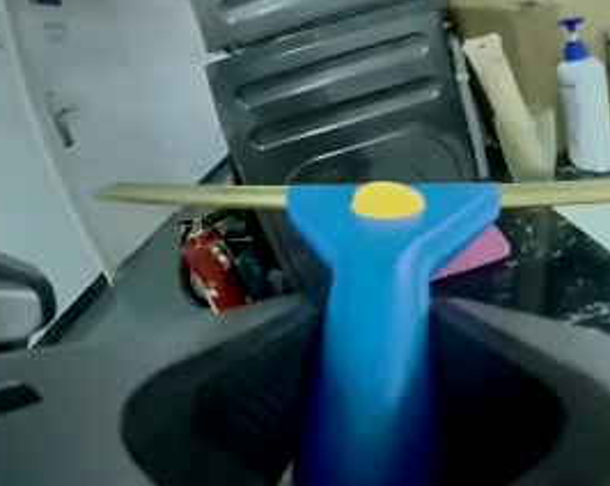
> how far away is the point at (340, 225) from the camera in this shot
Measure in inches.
4.8
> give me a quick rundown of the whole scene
The gripper is at the bottom, with a blue T-shaped tool with a yellow dot in front of it. Behind that are a dark ribbed metal panel, a red fire extinguisher on the floor and a white door on the left. On the right there's a dark speckled surface with a pink item and a white pump bottle.
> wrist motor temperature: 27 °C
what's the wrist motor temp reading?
27 °C
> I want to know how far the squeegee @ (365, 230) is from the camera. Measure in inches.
4.6
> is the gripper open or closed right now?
It looks closed around the blue handle of the tool it's holding.
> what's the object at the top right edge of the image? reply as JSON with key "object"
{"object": "white pump bottle with a blue top"}
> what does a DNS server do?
It translates domain names into IP addresses so computers can find each other on a network.
